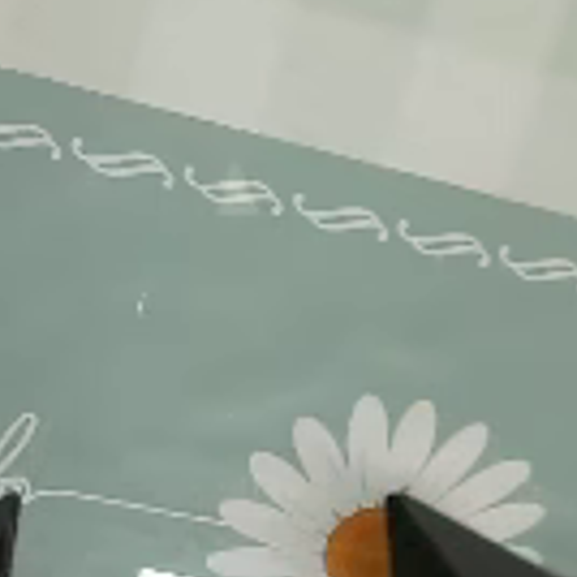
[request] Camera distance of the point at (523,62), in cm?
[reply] The point at (523,62) sits about 32.5 cm away.
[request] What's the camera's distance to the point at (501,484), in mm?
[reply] Roughly 378 mm.
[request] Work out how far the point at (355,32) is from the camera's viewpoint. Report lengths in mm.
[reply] Roughly 313 mm from the viewpoint.
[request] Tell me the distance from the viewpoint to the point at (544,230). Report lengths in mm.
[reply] Around 346 mm.
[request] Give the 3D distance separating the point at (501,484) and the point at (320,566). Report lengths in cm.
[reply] Somewhere around 7.5 cm.
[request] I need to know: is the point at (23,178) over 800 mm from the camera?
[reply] No
